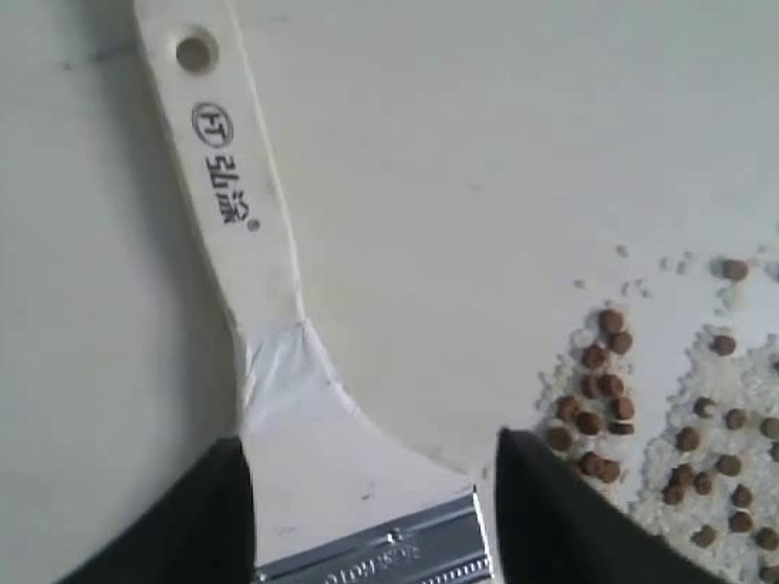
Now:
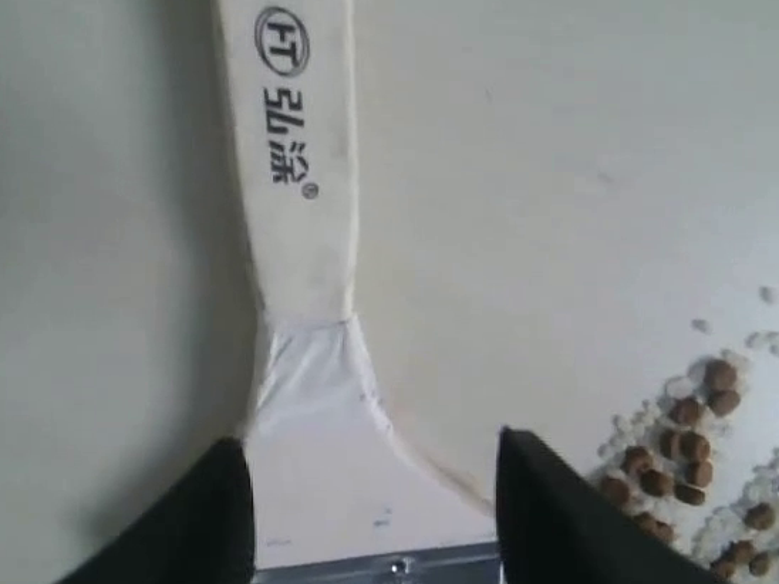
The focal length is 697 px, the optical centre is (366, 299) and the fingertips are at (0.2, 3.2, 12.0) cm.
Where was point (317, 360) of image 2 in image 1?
[286, 356]
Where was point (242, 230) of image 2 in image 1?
[207, 266]
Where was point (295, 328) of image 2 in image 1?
[263, 334]
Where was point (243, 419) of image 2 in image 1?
[234, 424]
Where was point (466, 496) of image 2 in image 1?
[436, 460]
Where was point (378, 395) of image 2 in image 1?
[341, 380]
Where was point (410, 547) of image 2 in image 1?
[398, 515]
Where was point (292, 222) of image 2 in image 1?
[244, 251]
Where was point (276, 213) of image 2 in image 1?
[231, 247]
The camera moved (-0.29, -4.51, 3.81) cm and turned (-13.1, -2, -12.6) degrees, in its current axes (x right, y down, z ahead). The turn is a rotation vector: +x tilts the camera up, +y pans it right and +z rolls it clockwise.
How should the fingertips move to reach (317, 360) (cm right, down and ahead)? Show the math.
Match in image 1: (286, 356)
Lens distortion: small
Without the rotation = (286, 356) rotated by (13.1, 2, 12.6) degrees = (317, 181)
Shift in y = 181 - 360 = -179 px
Pixels from centre = 181 - 299 = -118 px
Depth = (focal length * move down - pixels from centre * move ahead) / shift = (697 * (-4.51) - (-118) * 3.81) / (-179) = (-3143.47 - (-449.58)) / (-179) = -2693.89 / (-179) = 15.0 cm
Right of the camera = (x - centre x) * depth / focal length = (317 - 366) * 15.0 / 697 = -1.1 cm
Down from the camera = (y - centre y) * depth / focal length = (360 - 299) * 15.0 / 697 = 1.3 cm
From the fingertips = (right, down, depth) - fingertips = (-1.1, 1.3, 15.0) - (0.2, 3.2, 12.0) = (-1.3, -1.9, 3.0) cm
Would the fingertips close on that exact spot? no
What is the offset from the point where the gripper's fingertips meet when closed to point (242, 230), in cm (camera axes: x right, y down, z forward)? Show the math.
Match in image 1: (207, 266)
Lens distortion: small
Without the rotation = (207, 266) rotated by (13.1, 2, 12.6) degrees = (255, 71)
Shift in y = 71 - 230 = -159 px
Pixels from centre = 71 - 299 = -228 px
Depth = (focal length * move down - pixels from centre * move ahead) / shift = (697 * (-4.51) - (-228) * 3.81) / (-159) = (-3143.47 - (-868.68)) / (-159) = -2274.79 / (-159) = 14.3 cm
Right of the camera = (x - centre x) * depth / focal length = (242 - 366) * 14.3 / 697 = -2.5 cm
Down from the camera = (y - centre y) * depth / focal length = (230 - 299) * 14.3 / 697 = -1.4 cm
From the fingertips = (right, down, depth) - fingertips = (-2.5, -1.4, 14.3) - (0.2, 3.2, 12.0) = (-2.7, -4.6, 2.3) cm
Would the fingertips close on that exact spot? no
